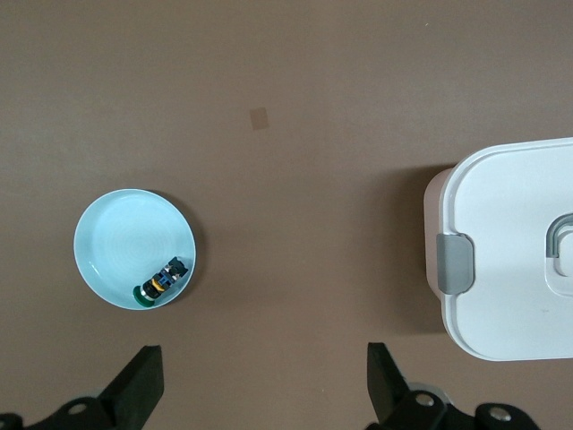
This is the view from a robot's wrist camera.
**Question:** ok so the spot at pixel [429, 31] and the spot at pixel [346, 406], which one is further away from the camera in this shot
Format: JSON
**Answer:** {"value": "spot at pixel [346, 406]"}

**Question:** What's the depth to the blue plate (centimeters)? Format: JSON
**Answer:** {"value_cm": 53.3}

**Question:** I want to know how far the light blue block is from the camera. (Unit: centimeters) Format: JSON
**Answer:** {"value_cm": null}

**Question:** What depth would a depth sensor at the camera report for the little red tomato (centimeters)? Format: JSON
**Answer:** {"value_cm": null}

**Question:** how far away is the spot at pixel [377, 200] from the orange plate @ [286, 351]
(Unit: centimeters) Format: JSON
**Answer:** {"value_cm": null}

